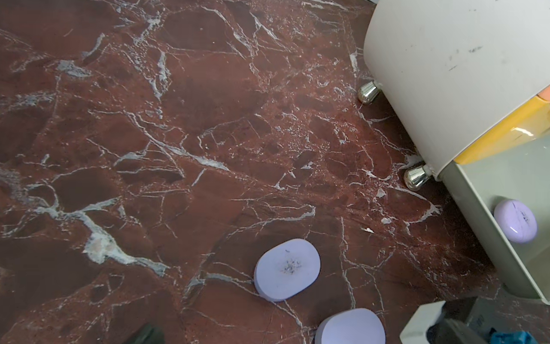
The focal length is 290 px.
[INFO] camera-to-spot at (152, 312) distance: 0.237 meters
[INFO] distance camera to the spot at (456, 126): 0.234 meters
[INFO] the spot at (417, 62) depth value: 0.259 meters
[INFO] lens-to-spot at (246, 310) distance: 0.251 meters
